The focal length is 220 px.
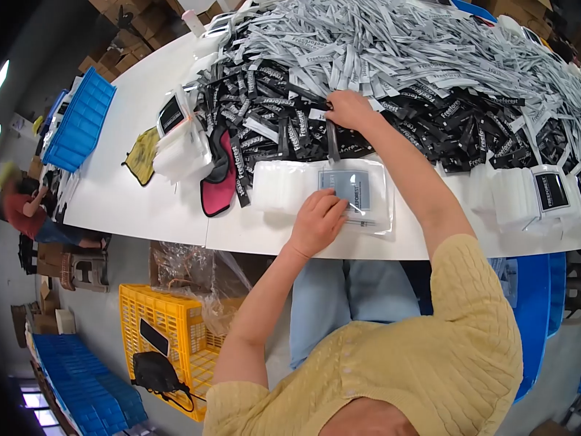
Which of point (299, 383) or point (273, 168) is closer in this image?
point (299, 383)

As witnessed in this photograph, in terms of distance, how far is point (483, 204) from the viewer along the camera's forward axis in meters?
0.32

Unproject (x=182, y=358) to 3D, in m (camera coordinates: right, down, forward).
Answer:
(-0.343, 0.429, 0.529)

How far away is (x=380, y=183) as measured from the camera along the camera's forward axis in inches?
15.89

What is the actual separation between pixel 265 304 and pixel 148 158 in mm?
636

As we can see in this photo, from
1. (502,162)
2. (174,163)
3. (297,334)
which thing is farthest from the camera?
(297,334)

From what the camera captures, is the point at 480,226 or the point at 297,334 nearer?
the point at 480,226

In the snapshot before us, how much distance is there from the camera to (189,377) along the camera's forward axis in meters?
0.52

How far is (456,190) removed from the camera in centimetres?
38.2

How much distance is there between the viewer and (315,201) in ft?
1.27

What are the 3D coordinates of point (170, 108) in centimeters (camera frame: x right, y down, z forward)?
(-34.2, -30.4, 50.8)

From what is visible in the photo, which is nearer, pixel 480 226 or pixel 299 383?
pixel 299 383

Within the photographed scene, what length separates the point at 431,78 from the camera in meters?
0.35

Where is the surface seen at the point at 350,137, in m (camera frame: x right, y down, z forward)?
(0.127, -0.174, 0.448)

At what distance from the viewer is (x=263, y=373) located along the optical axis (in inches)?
11.11

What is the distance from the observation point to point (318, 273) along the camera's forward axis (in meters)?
0.50

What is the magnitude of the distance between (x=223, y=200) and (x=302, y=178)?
0.633 ft

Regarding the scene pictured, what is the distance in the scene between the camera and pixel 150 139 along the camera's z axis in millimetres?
662

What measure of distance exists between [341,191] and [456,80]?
1.249ft

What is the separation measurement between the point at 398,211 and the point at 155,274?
2.686 ft

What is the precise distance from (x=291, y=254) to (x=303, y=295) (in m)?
0.17

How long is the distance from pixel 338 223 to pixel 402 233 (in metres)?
0.13

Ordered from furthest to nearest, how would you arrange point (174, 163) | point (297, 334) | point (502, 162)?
point (297, 334)
point (174, 163)
point (502, 162)
